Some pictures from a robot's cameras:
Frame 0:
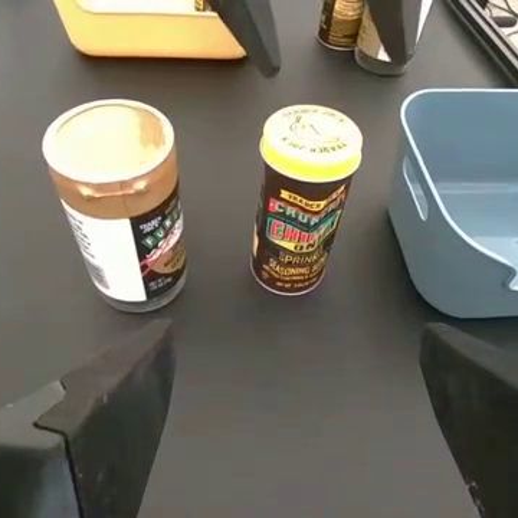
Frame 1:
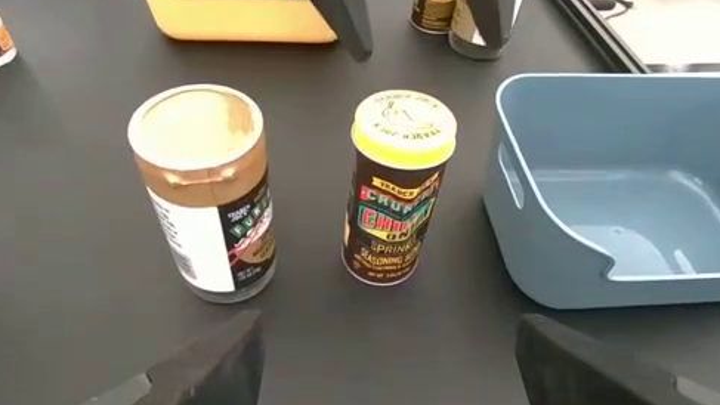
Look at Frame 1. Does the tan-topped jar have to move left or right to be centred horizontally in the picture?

right

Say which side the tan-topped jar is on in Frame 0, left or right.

left

